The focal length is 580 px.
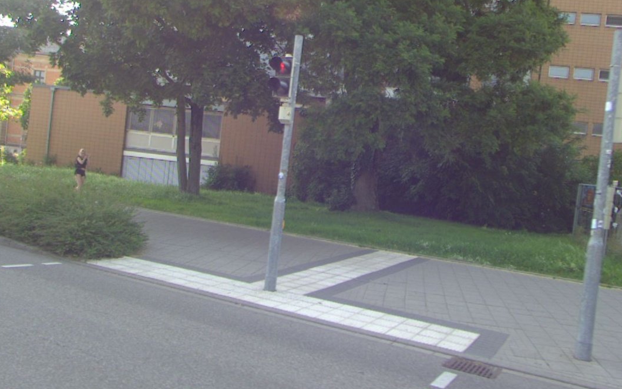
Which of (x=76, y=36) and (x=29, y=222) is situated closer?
(x=29, y=222)

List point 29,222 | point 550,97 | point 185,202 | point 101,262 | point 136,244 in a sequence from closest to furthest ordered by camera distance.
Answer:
point 101,262
point 29,222
point 136,244
point 550,97
point 185,202

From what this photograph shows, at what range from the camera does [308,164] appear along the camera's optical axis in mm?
27123

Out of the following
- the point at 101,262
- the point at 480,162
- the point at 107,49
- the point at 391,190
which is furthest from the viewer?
the point at 391,190

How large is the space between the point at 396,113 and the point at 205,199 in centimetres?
895

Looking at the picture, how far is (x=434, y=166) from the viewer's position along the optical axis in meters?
22.2

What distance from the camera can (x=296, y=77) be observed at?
26.6 feet

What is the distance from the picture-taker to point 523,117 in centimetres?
1612

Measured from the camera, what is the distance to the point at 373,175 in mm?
20377

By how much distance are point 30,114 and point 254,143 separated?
13951 millimetres

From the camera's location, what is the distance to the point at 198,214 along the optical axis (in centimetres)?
1680

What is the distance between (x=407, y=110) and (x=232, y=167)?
17.8 metres

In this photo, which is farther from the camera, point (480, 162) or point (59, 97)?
point (59, 97)

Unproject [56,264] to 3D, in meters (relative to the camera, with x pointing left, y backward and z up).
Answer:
(3.77, -8.56, -1.00)

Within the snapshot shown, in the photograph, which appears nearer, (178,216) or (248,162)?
(178,216)

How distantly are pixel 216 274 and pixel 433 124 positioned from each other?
9.03 metres

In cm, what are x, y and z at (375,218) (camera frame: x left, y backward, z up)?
(-216, -1945, -77)

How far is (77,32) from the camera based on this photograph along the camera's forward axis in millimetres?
20148

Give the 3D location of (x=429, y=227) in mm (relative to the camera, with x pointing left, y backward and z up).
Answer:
(-3957, -19350, -1072)

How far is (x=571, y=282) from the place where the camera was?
446 inches

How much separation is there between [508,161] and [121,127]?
21.4 m

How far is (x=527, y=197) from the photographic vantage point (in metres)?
22.5

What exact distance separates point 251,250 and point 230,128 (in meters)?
20.3
